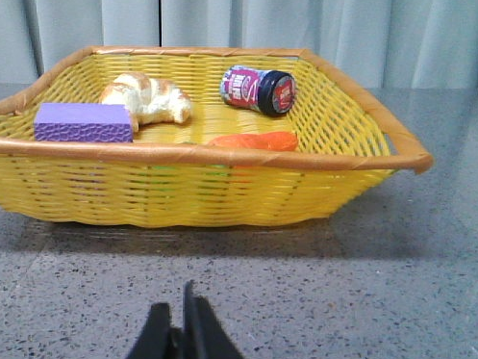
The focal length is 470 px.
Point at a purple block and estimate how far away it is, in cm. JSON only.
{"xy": [58, 121], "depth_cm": 29.7}
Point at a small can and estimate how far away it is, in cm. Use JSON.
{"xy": [264, 90], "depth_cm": 52.1}
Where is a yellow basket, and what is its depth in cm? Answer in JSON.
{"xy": [163, 179], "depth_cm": 26.8}
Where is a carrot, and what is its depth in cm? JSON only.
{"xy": [272, 141], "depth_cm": 38.2}
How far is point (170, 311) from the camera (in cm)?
10.6
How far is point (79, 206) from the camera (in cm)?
29.1
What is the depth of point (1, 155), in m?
0.264
